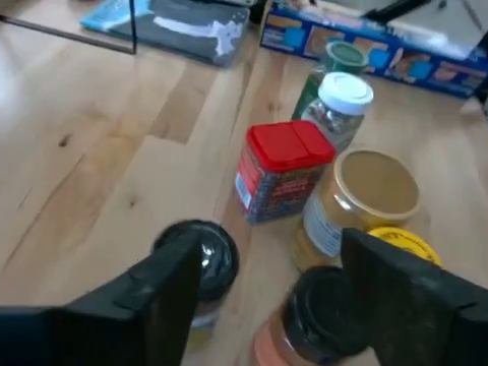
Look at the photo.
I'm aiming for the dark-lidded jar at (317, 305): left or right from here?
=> right
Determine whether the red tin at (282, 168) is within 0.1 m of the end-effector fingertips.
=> no
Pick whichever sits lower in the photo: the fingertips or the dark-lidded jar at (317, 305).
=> the dark-lidded jar at (317, 305)
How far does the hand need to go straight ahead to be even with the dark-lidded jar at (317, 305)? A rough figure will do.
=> about 0.03 m
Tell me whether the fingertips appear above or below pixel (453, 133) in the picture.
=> below
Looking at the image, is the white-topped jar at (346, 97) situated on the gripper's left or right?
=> right
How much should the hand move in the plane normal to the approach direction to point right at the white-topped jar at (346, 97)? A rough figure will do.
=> right: 0.08 m; up: 0.03 m
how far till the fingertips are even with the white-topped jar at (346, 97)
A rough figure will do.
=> about 0.18 m
